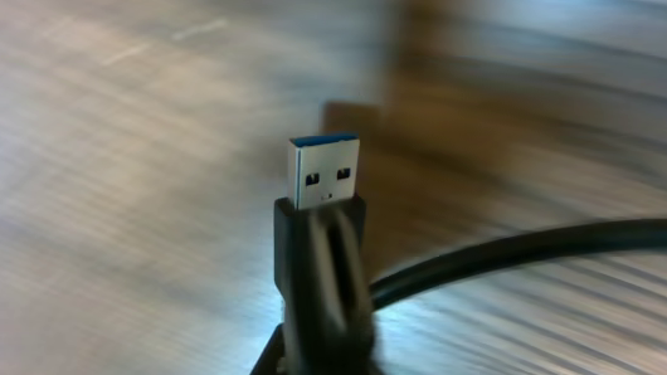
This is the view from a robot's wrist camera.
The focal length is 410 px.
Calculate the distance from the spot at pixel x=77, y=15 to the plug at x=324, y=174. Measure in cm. 6.7 cm.
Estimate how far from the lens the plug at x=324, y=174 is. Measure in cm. 8.1 cm.
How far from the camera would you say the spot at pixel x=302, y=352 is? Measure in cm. 7.6 cm.
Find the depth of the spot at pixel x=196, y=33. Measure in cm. 8.7 cm.
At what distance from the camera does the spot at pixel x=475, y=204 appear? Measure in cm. 9.0 cm.
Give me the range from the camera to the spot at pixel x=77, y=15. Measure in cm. 9.1 cm.
